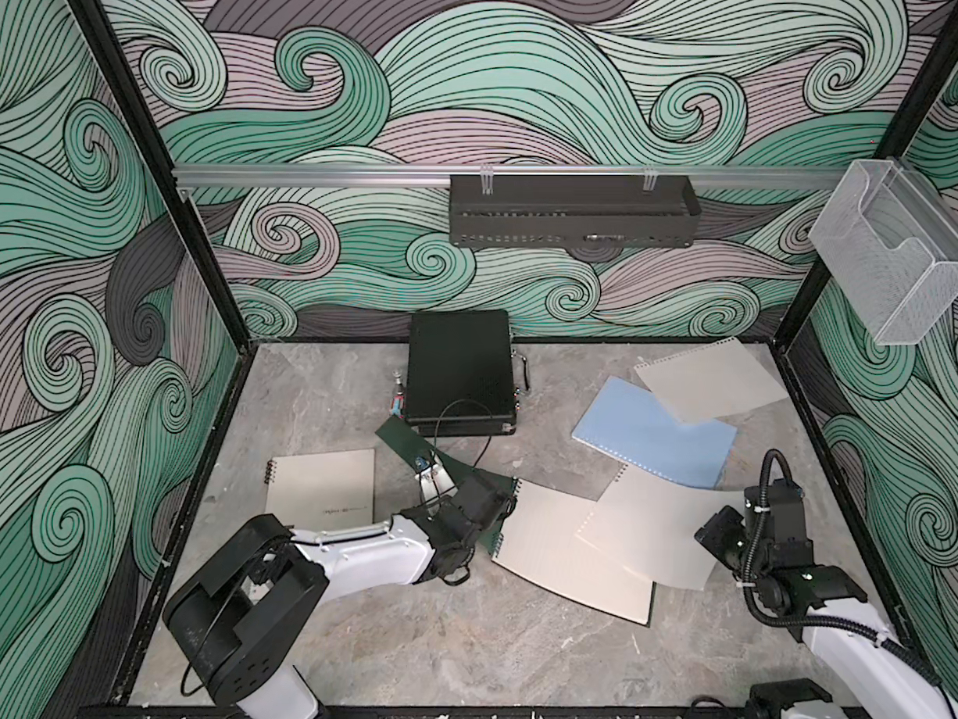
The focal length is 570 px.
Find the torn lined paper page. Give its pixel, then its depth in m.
(704, 384), 1.168 m
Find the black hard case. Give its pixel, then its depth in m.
(459, 367), 1.135 m
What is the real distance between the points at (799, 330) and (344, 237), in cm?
96.9
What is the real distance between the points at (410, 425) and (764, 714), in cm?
66.7
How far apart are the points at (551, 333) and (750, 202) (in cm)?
46.2
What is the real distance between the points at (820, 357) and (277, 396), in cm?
110.4
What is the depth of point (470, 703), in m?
0.79
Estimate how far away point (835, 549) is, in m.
0.94
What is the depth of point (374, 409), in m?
1.12
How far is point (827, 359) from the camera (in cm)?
113.3
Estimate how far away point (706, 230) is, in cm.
107.2
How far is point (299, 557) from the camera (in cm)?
49.4
